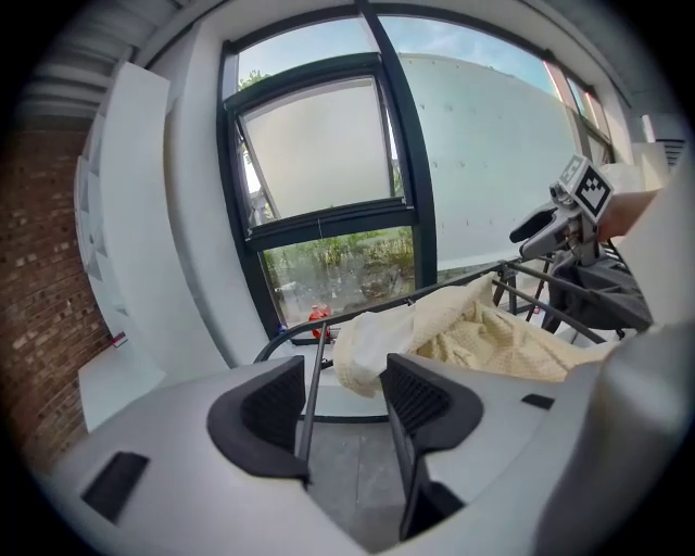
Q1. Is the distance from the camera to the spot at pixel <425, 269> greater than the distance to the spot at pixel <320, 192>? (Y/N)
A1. N

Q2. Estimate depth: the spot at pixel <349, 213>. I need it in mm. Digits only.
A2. 696

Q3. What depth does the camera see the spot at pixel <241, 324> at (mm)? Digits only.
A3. 755

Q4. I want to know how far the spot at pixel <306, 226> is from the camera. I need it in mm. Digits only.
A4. 730

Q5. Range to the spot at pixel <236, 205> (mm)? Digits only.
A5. 705

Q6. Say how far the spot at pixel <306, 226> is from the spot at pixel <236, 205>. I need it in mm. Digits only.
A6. 399

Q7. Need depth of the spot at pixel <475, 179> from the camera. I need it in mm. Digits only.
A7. 631

